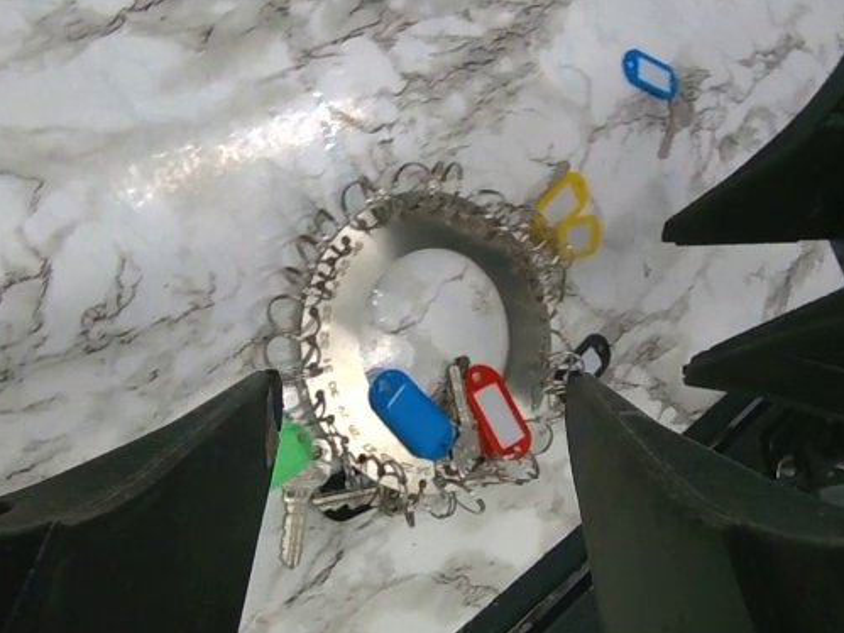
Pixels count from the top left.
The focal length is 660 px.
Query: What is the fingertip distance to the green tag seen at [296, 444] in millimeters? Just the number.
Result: 136
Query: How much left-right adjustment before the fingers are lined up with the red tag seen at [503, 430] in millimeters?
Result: 32 to the right
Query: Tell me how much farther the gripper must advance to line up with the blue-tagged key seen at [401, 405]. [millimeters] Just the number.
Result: 70
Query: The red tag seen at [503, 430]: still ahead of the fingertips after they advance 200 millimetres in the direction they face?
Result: no
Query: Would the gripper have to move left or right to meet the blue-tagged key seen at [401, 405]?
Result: left
